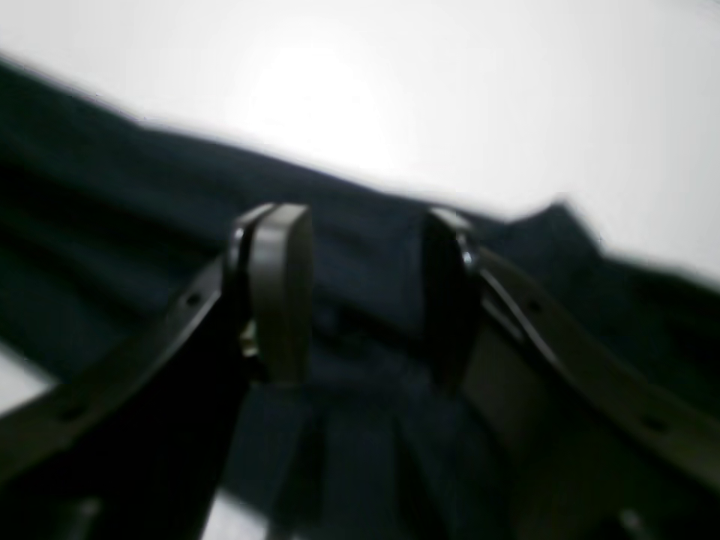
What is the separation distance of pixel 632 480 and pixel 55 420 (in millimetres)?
75

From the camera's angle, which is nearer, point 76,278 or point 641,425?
point 641,425

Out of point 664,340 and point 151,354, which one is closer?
point 151,354

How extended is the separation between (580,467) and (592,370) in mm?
15

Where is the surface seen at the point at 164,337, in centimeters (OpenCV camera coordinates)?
(-3.4, 1.2, 7.2)

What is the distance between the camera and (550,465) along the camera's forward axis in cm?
6.8

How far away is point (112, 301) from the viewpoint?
23.4cm

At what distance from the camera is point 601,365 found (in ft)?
0.212

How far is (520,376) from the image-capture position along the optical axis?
0.242ft

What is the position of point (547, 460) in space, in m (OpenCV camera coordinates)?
(0.031, 0.032, 0.068)

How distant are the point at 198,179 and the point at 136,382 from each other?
225mm

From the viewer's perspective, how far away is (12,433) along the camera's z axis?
0.051m

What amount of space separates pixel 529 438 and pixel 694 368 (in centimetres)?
24.1

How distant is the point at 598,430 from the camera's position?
0.184 feet

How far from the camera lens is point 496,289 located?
0.082m

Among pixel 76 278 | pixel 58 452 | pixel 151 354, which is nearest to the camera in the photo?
pixel 58 452

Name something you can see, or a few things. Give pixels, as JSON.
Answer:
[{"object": "T-shirt", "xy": [106, 248]}]

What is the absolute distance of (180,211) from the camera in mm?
251
